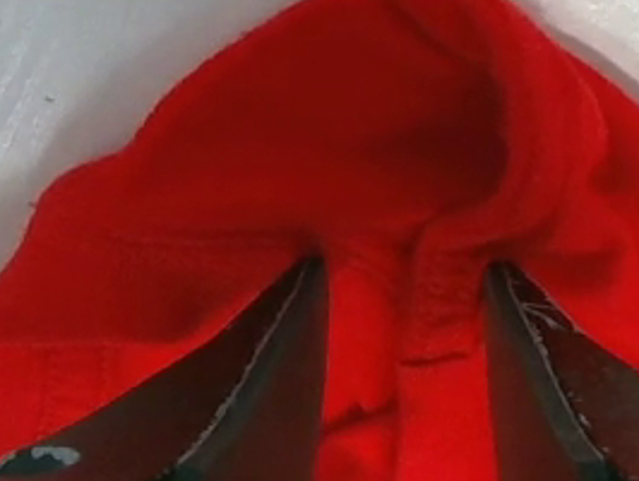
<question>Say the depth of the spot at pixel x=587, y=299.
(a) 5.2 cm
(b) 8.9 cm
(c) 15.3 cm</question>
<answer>(c)</answer>
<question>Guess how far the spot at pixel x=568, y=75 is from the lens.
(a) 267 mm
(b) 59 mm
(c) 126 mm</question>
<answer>(c)</answer>
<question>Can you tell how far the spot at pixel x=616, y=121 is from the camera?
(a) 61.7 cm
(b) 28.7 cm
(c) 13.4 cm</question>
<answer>(c)</answer>
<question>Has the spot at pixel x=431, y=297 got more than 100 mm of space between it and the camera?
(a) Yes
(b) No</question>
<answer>(a)</answer>
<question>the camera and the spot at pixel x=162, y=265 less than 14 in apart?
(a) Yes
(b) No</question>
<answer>(a)</answer>
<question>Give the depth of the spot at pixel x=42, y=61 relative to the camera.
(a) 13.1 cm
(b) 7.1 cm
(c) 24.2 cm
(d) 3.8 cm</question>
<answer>(a)</answer>
